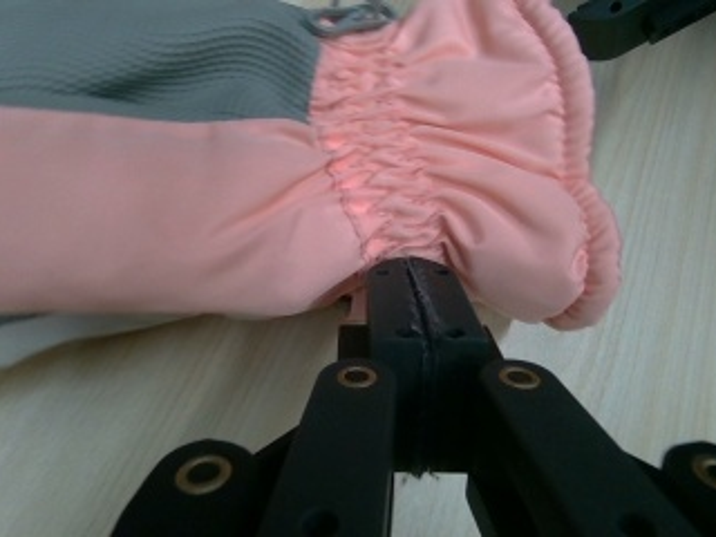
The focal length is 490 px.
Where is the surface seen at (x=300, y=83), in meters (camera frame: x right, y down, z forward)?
(-0.011, -0.037, 0.098)

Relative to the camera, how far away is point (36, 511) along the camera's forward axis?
104 millimetres

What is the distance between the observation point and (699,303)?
16.2cm

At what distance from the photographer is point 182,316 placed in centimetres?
11.9

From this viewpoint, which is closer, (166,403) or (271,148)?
(271,148)

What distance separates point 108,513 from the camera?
0.11 m

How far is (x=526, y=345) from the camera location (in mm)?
142

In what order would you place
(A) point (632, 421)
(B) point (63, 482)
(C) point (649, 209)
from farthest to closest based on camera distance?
(C) point (649, 209)
(A) point (632, 421)
(B) point (63, 482)

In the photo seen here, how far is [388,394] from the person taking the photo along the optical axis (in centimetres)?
6.6

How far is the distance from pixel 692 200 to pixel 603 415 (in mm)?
93

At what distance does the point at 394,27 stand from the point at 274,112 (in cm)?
3.3

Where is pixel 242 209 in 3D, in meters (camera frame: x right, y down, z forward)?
(-0.020, -0.010, 0.086)

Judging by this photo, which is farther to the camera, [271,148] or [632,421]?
[632,421]

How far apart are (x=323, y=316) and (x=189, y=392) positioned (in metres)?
0.04

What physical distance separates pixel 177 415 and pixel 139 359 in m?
0.02

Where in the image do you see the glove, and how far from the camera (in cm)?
(227,191), 8.6 cm

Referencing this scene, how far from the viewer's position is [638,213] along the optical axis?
168 millimetres

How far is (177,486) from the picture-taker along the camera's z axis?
54mm
